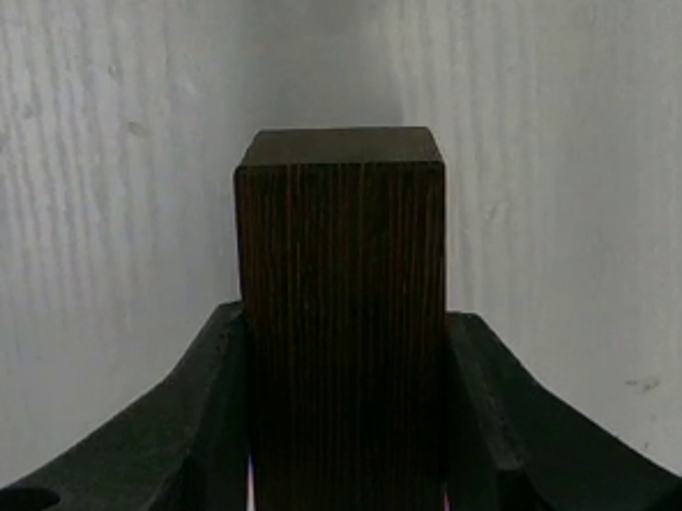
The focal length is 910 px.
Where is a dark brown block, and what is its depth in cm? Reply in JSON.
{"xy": [339, 210], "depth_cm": 12.9}
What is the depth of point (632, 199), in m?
0.17
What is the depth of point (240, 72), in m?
0.16
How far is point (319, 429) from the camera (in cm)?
13.5
